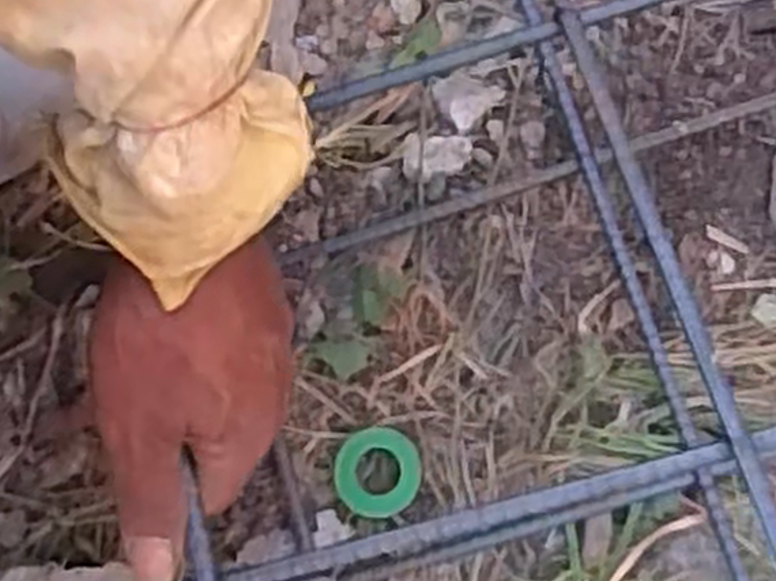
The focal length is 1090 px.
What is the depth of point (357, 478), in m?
0.573
